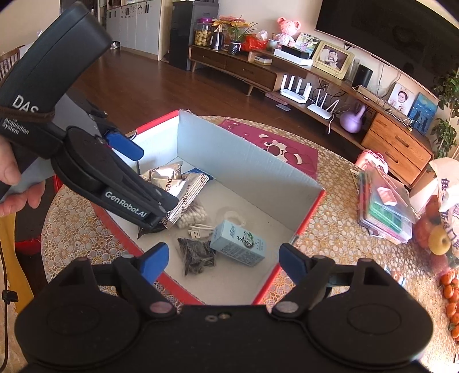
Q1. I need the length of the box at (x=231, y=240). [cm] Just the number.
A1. 7.1

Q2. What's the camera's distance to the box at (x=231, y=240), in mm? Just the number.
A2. 257

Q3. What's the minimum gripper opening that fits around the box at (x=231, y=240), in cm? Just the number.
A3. 4.1

